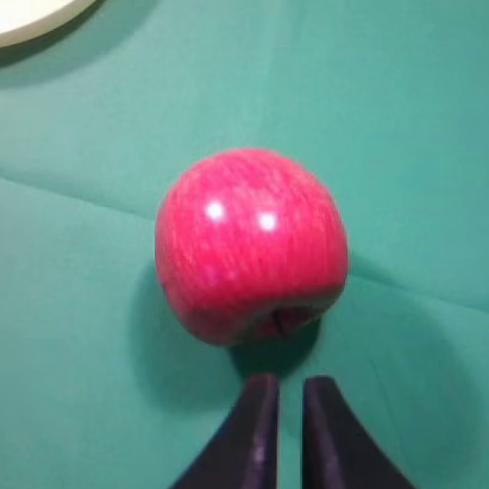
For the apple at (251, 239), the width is 0.073 m.
